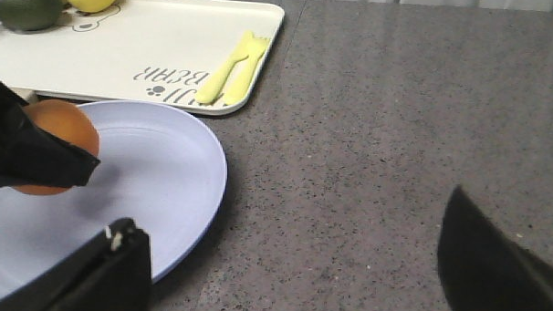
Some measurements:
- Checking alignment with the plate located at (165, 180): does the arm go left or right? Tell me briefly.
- The plate? left.
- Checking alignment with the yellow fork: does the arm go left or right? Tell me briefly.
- The yellow fork? left.
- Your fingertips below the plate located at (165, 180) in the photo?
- Yes.
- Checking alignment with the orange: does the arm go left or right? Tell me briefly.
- The orange? left.
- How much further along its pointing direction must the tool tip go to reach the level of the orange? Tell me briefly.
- Around 22.2 centimeters forward.
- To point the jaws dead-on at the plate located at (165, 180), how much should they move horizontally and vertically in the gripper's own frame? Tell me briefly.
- You'd move 10.6 centimeters left and 11.3 centimeters down.
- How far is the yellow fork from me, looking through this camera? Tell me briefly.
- Close to 53.6 centimeters.
